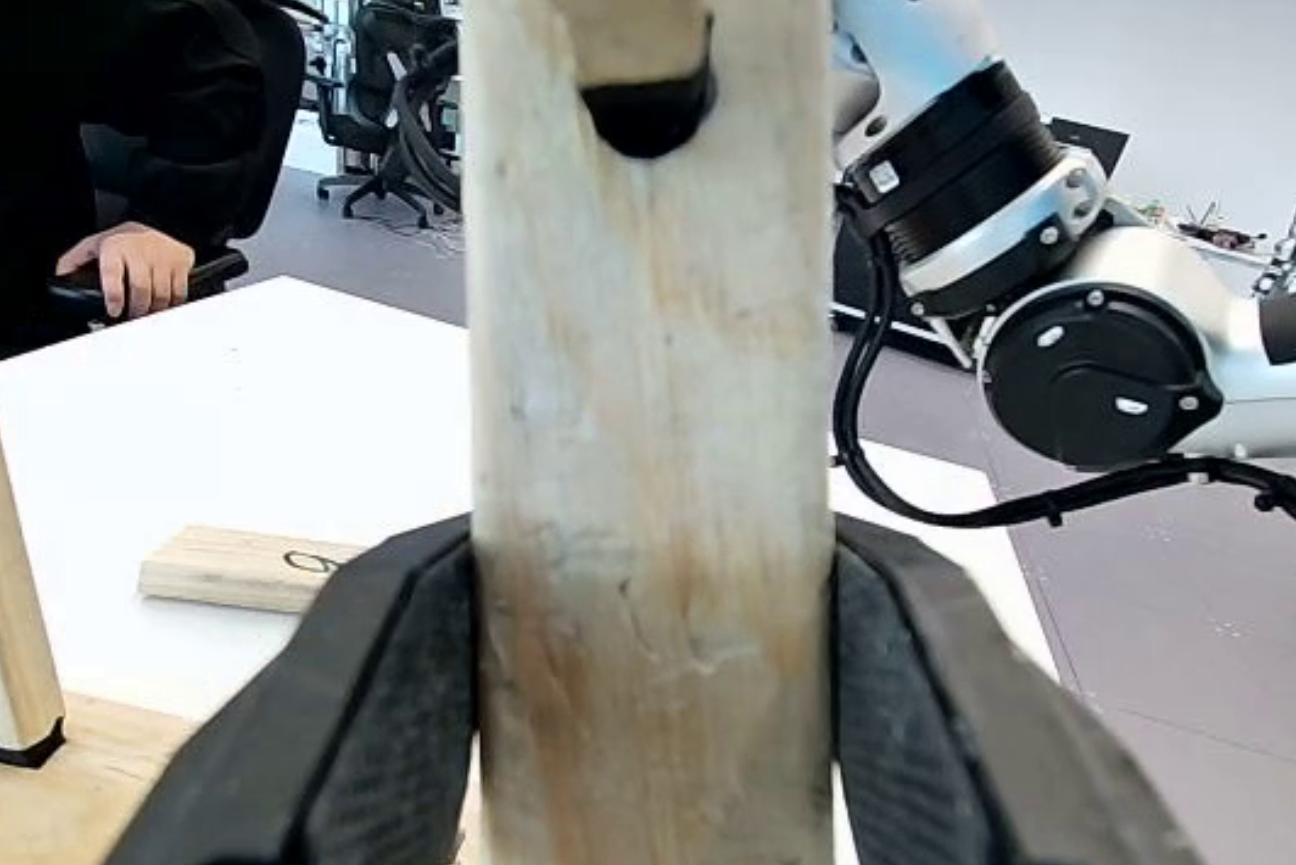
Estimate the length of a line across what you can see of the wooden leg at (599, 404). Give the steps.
Actual size ≈ 3.7 cm
Opposite edges: (472, 405), (818, 403)
Size in the image = √((818 − 472)² + (405 − 403)²) = 346 px
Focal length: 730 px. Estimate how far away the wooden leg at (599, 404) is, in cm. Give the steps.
Depth = focal length × actual size ÷ size in the image = 730 × 3.7 ÷ 346 = 7.8 cm
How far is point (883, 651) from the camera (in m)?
0.070
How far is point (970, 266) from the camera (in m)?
0.246
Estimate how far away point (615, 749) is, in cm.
8.1
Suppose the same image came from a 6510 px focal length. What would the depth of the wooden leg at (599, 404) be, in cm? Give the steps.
Depth = focal length × actual size ÷ size in the image = 6510 × 3.7 ÷ 346 = 69.6 cm
